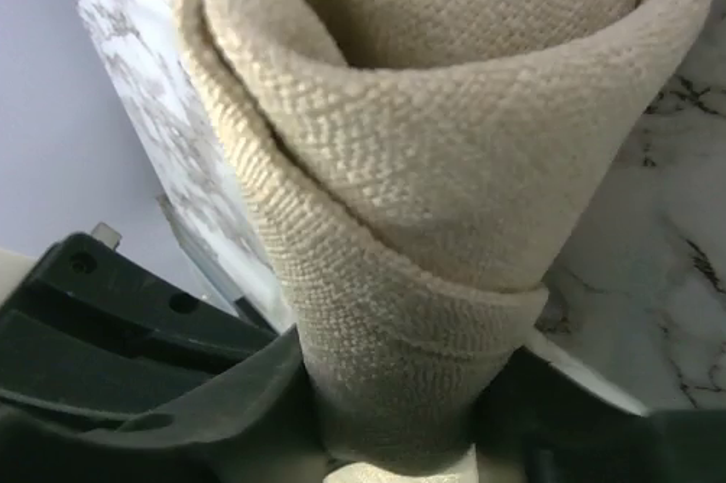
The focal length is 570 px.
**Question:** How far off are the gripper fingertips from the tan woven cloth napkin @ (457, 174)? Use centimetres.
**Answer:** 9.2 centimetres.

